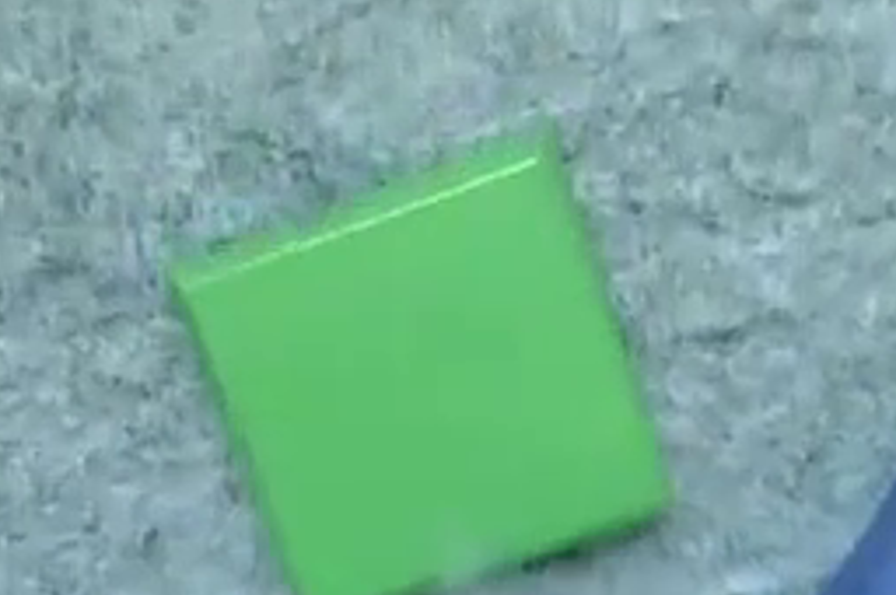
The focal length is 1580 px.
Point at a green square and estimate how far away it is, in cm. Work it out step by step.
Position in the image: (435, 414)
Endpoints: (243, 459), (615, 316)
Size in the image = sqrt((615 - 243)^2 + (459 - 316)^2) = 399 px
Actual size: about 3.5 cm
Depth = focal length * actual size / size in the image = 1580 * 3.5 / 399 = 13.9 cm
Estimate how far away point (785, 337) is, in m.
0.143
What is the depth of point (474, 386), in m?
0.138
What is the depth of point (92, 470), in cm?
15.2
